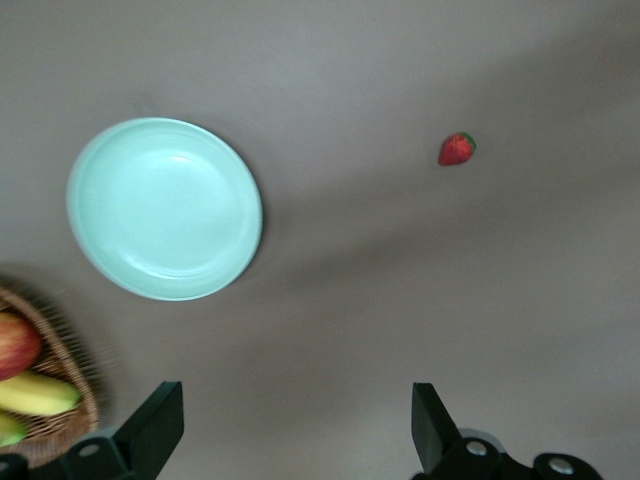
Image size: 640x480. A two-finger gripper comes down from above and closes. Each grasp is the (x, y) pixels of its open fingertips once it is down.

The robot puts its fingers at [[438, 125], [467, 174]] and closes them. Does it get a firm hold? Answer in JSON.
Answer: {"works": true}

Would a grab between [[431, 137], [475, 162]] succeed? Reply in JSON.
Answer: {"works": true}

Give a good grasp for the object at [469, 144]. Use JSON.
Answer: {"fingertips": [[450, 174], [460, 125]]}

